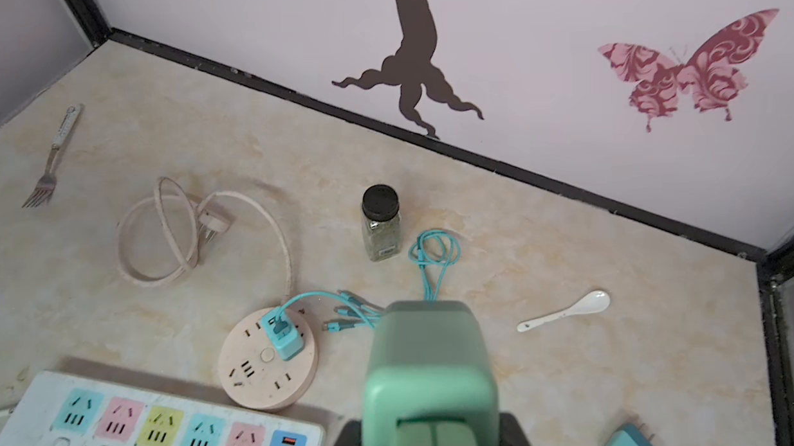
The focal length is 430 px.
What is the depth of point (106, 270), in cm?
53.7
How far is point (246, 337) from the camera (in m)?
0.479
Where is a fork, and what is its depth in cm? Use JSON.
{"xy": [46, 186], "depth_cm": 58.9}
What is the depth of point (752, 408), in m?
0.508
